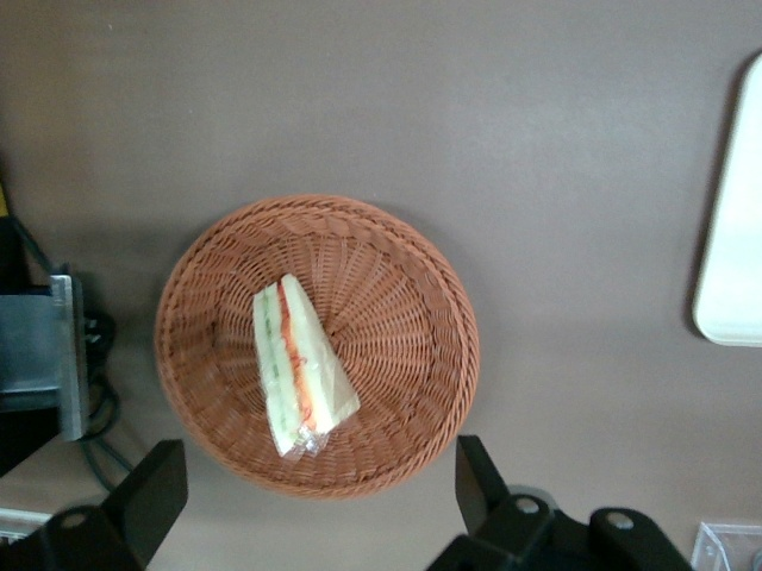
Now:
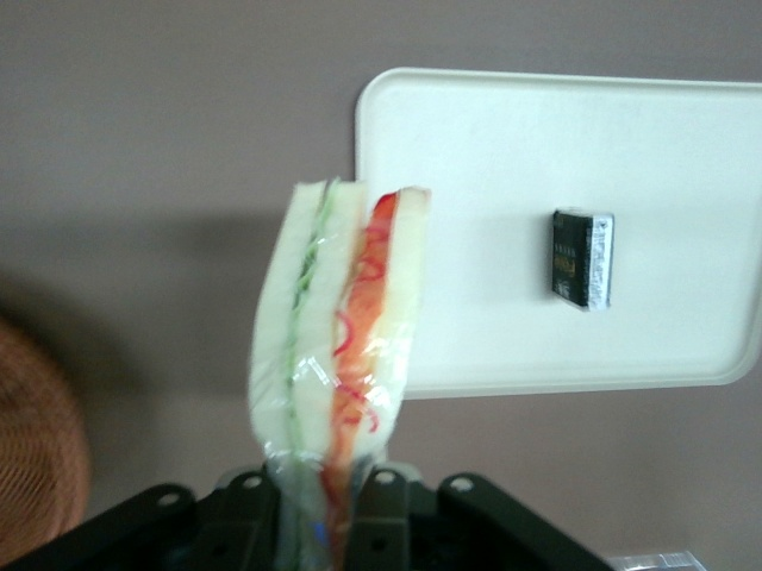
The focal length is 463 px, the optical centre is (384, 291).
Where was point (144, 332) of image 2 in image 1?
[509, 270]
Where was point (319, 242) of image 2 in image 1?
out of view
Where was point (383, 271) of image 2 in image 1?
out of view
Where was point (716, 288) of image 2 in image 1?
out of view
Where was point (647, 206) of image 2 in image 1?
out of view
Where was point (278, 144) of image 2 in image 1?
[658, 107]
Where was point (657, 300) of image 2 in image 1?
out of view
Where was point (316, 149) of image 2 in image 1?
[691, 112]
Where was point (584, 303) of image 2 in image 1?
out of view
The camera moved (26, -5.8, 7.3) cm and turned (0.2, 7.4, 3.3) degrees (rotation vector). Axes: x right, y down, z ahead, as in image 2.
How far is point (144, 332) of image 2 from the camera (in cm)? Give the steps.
In image 1: (509, 270)
Lens distortion: small
Without the rotation = (509, 270) rotated by (-0.2, -7.4, -3.3) degrees = (445, 267)
Shift in x = 445 - 144 = 301 px
Pixels from centre = 445 - 384 = 61 px
Depth = (focal length * move right - pixels from centre * move ahead) / shift = (463 * 26 - 61 * 7.3) / 301 = (12038 - 445.3) / 301 = 11592.7 / 301 = 38.5 cm
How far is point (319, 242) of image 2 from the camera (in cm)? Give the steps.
In image 1: out of view, so can't triangulate
Estimated depth ≈ 15.3 cm
